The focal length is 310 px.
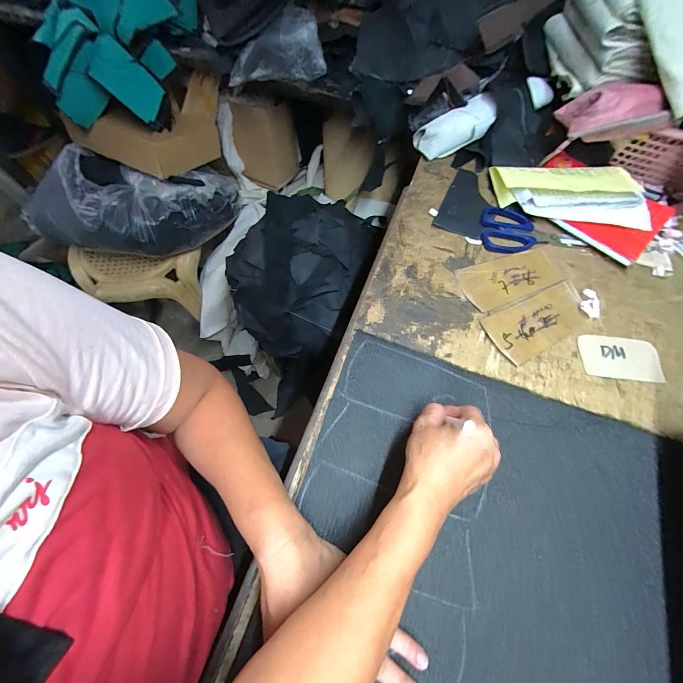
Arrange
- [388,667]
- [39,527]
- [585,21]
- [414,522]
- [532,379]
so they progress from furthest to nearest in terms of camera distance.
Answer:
1. [585,21]
2. [532,379]
3. [388,667]
4. [414,522]
5. [39,527]

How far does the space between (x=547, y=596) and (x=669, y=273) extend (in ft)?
1.535

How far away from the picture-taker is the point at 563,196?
47.9 centimetres

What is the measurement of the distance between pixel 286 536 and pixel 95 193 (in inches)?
33.04

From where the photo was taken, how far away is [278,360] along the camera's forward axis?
118.8 cm

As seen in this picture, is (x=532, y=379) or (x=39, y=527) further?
(x=532, y=379)

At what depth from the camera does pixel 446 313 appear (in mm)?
414

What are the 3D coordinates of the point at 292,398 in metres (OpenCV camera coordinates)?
(-0.175, 0.202, 1.105)

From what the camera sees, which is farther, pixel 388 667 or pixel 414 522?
pixel 388 667

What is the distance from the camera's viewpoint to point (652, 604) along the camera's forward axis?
0.948 ft

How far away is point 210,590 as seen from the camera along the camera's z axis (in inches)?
11.74

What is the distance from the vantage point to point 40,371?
181mm

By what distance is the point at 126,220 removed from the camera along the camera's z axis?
2.315ft

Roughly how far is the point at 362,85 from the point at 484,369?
2.010ft

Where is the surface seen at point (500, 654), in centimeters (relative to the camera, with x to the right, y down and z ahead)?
(13.8, 27.1, 27.0)

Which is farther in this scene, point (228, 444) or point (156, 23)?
point (156, 23)

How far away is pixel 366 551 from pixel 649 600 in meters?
0.291

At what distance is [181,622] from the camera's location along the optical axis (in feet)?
0.839

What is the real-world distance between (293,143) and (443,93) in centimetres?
57.3

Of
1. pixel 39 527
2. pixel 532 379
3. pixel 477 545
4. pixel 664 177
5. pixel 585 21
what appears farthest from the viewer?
pixel 664 177

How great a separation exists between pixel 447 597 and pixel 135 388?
0.330 metres

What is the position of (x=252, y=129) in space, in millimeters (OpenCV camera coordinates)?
(-263, -627, 920)

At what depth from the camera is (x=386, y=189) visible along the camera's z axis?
878mm
